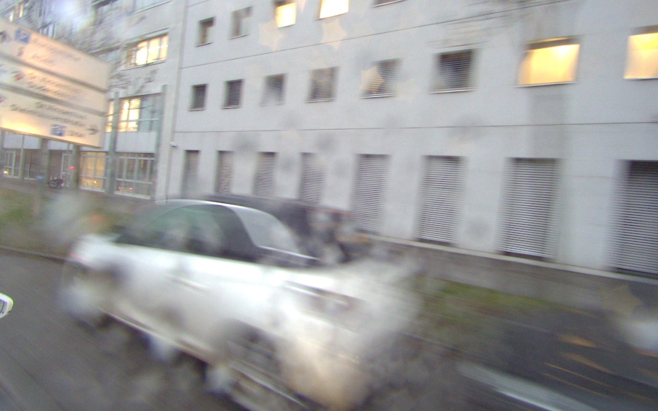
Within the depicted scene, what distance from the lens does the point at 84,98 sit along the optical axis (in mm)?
9598

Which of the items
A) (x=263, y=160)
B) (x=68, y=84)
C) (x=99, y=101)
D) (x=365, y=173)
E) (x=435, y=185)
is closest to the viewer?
(x=68, y=84)

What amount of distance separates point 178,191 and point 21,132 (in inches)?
415

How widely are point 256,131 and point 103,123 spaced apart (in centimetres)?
693

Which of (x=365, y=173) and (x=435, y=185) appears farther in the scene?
(x=365, y=173)

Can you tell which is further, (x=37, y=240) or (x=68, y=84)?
(x=68, y=84)

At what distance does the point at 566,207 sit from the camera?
972cm

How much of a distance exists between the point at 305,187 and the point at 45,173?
3261 cm

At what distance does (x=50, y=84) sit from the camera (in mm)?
8907

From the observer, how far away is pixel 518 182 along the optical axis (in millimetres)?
10547

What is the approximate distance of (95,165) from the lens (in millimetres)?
24580

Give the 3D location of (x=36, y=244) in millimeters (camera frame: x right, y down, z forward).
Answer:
(-6256, 604, 7200)

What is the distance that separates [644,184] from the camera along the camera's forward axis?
30.7 ft

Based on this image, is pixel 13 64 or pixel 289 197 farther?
pixel 289 197

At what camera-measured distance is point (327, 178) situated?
1391 centimetres

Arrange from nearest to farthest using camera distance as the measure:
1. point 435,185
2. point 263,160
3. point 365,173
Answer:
point 435,185 → point 365,173 → point 263,160

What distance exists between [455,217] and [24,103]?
496 inches

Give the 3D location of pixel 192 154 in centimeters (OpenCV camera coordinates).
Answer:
(-767, -324, 1883)

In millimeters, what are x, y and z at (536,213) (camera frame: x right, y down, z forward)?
(6239, -41, 10263)

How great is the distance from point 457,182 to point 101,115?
1130 cm

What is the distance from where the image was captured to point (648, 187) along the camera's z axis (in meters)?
9.29

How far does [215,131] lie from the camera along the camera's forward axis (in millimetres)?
17665

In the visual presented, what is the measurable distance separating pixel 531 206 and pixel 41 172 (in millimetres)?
41185
